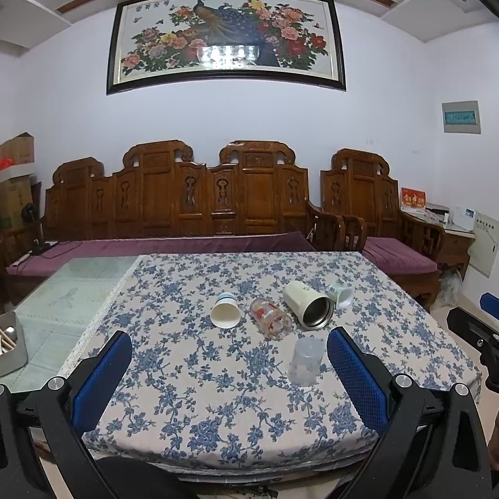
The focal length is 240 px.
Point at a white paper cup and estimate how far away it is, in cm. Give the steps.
Pixel: (225, 315)
Edges: (214, 305), (241, 317)
Apparent size = √((241 - 214)² + (317 - 305)²) = 30 px
Physical size ≈ 7.0 cm
Distance from the camera = focal length × physical size / apparent size = 240 × 7.0 / 30 = 56.0 cm
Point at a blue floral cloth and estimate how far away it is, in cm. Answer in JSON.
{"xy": [206, 399], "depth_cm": 37.9}
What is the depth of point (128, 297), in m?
0.69
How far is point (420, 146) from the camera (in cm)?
144.5
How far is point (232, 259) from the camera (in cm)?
95.4
